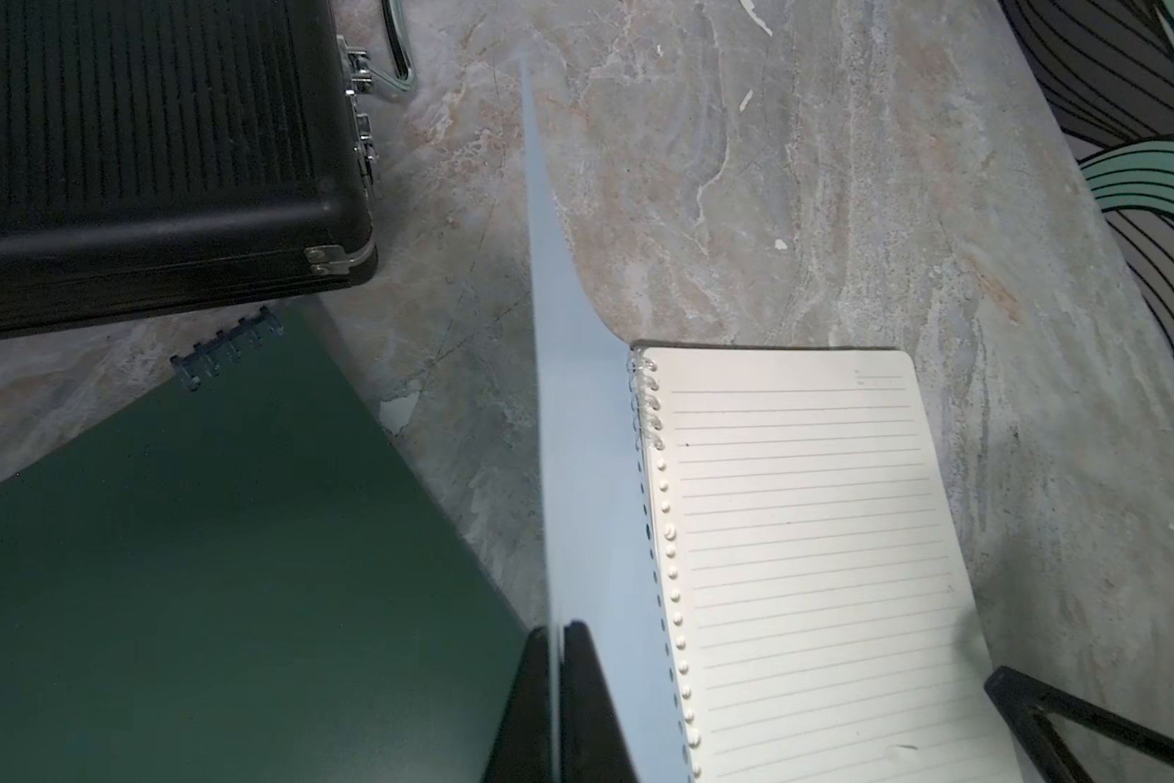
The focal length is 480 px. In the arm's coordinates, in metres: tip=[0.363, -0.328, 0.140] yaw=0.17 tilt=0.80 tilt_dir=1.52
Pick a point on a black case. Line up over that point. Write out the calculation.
Black case: pixel (122, 153)
Going straight down, the gripper lands at: (497, 578)
Offset right in the image ≈ -0.142 m
Offset up in the image ≈ 0.137 m
Image right, in the arm's axes = (cos(yaw), sin(yaw)) = (cos(0.17), sin(0.17)) = (0.986, 0.169)
Image up, in the arm's axes = (-sin(yaw), cos(yaw)) = (-0.169, 0.986)
Move = offset right × image right + offset up × image up = -0.142 × (0.986, 0.169) + 0.137 × (-0.169, 0.986) = (-0.163, 0.111) m
Goal = tip + move = (0.363, -0.328) + (-0.163, 0.111) = (0.200, -0.217) m
Length of the move = √((-0.163)² + 0.111²) = 0.197 m
Lined up to begin with (within 0.02 m)? 0.197 ≥ 0.02, so no
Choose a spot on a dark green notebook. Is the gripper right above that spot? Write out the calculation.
Dark green notebook: pixel (213, 605)
Going straight down, the gripper lands at: (497, 578)
Offset right in the image ≈ -0.111 m
Offset up in the image ≈ -0.007 m
Image right, in the arm's axes = (cos(yaw), sin(yaw)) = (cos(0.17), sin(0.17)) = (0.986, 0.169)
Image up, in the arm's axes = (-sin(yaw), cos(yaw)) = (-0.169, 0.986)
Move = offset right × image right + offset up × image up = -0.111 × (0.986, 0.169) + (-0.007) × (-0.169, 0.986) = (-0.108, -0.026) m
Goal = tip + move = (0.363, -0.328) + (-0.108, -0.026) = (0.255, -0.354) m
Length of the move = √((-0.108)² + (-0.026)²) = 0.111 m
Lined up (within 0.02 m)? 0.111 ≥ 0.02, so no
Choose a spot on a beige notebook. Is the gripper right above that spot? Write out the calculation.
Beige notebook: pixel (831, 661)
Going straight down, the gripper lands at: (497, 578)
Offset right in the image ≈ 0.165 m
Offset up in the image ≈ -0.039 m
Image right, in the arm's axes = (cos(yaw), sin(yaw)) = (cos(0.17), sin(0.17)) = (0.986, 0.169)
Image up, in the arm's axes = (-sin(yaw), cos(yaw)) = (-0.169, 0.986)
Move = offset right × image right + offset up × image up = 0.165 × (0.986, 0.169) + (-0.039) × (-0.169, 0.986) = (0.169, -0.011) m
Goal = tip + move = (0.363, -0.328) + (0.169, -0.011) = (0.532, -0.339) m
Length of the move = √(0.169² + (-0.011)²) = 0.169 m
Lined up (within 0.02 m)? 0.169 ≥ 0.02, so no
